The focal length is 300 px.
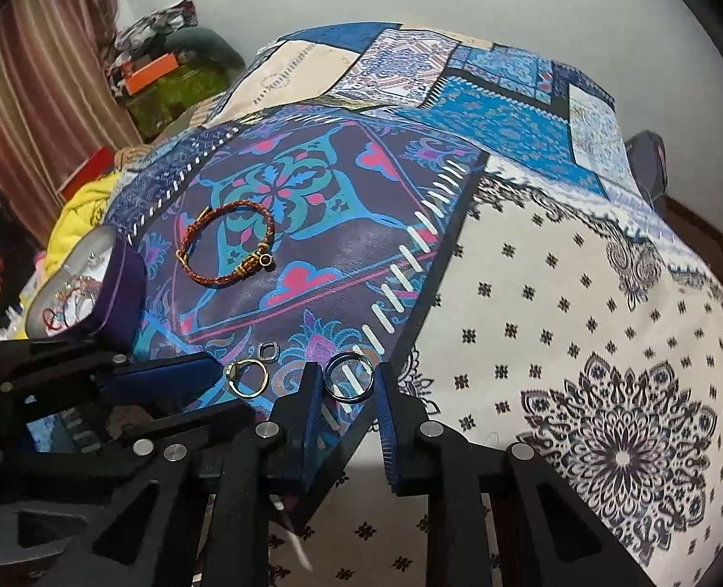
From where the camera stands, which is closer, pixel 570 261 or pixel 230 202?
pixel 570 261

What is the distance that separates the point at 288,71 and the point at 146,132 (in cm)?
145.8

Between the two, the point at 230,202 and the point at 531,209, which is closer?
the point at 531,209

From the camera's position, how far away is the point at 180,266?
0.156m

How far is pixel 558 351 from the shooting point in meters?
0.115

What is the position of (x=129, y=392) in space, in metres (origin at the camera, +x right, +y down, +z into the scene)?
(-0.100, 0.043, 0.096)

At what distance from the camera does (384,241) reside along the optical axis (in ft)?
0.462

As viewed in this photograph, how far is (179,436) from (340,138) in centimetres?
19.4

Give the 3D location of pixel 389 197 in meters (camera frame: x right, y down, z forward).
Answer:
(0.015, -0.050, 0.151)

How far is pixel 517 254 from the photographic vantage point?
0.429 ft

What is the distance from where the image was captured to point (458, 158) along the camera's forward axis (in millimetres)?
174

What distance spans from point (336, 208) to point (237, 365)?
3.66 inches

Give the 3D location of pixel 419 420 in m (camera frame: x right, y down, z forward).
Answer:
(0.018, 0.038, 0.084)

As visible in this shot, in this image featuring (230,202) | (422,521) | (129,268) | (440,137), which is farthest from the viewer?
(440,137)

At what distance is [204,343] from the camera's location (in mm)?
132

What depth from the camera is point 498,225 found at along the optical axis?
0.447 ft

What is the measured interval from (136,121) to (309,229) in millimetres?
1862

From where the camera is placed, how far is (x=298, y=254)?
0.148 meters

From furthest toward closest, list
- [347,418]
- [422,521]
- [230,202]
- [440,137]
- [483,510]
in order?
[440,137]
[230,202]
[347,418]
[422,521]
[483,510]

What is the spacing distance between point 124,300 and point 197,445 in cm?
9.8

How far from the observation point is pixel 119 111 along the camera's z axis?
3.420 ft

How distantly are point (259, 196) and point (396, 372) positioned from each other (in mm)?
128

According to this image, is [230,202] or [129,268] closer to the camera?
[129,268]
